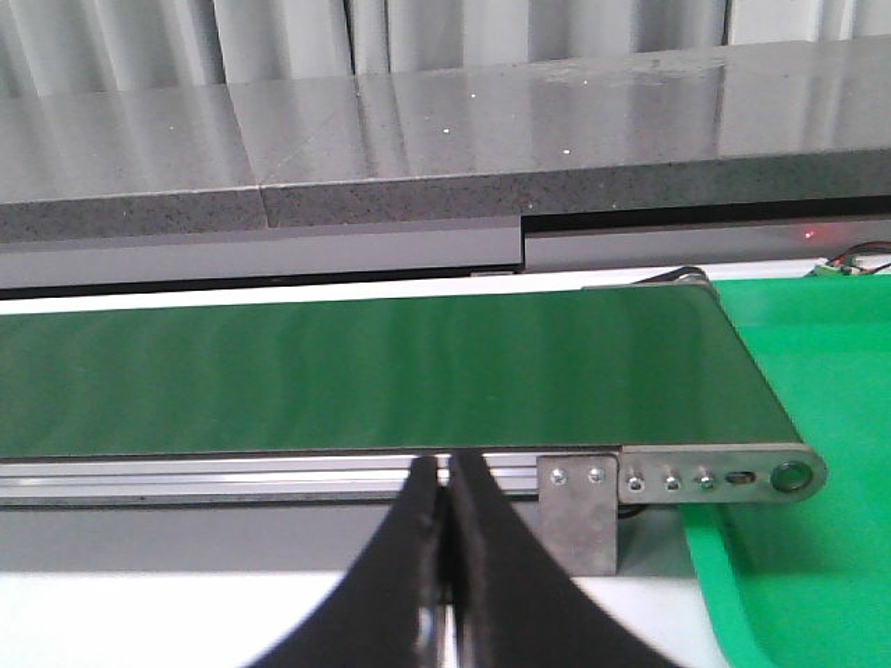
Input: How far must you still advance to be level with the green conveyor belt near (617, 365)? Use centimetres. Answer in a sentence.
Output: The forward offset of the green conveyor belt near (617, 365) from the gripper's fingertips along the gripper's pointing direction is 21.3 cm.
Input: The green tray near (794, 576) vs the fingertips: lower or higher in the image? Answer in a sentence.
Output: In the image, the green tray near (794, 576) appears lower than the fingertips.
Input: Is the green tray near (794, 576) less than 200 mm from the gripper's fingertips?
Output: no
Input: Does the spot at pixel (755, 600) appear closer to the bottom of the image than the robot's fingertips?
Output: Yes.
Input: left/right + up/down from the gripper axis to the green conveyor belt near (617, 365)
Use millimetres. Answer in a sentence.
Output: Aligning the claw with the green conveyor belt near (617, 365) in the end effector's frame takes 86 mm right and 71 mm down.
